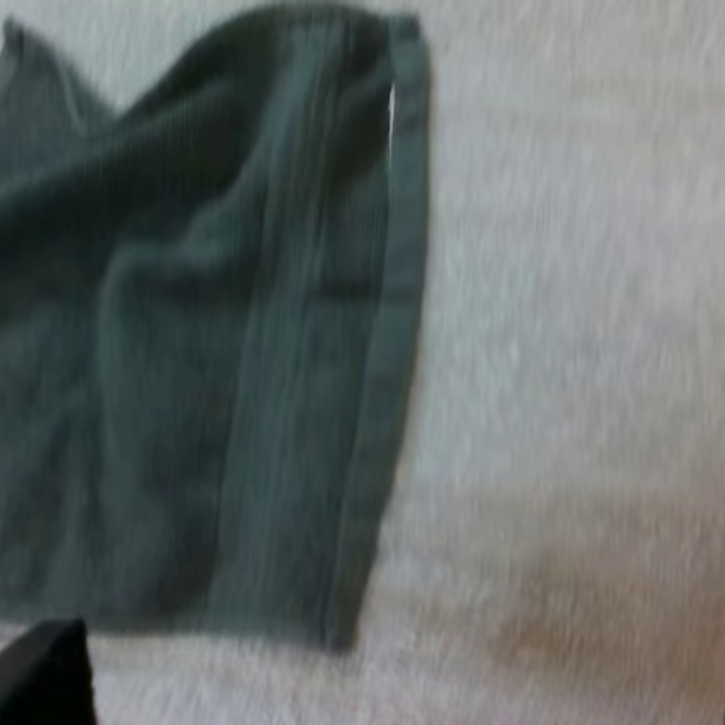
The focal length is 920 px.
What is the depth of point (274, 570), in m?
0.357
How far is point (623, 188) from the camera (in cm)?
38.0
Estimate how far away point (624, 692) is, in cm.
33.0
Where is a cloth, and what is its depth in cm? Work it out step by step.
Location: (145, 313)
Opposite edges: (113, 627), (160, 81)
Size in pixels = √((160 - 113)² + (627 - 81)²) = 548 px
Physical size ≈ 24.5 cm
Depth = focal length × physical size / size in pixels = 920 × 24.5 / 548 = 41.1 cm
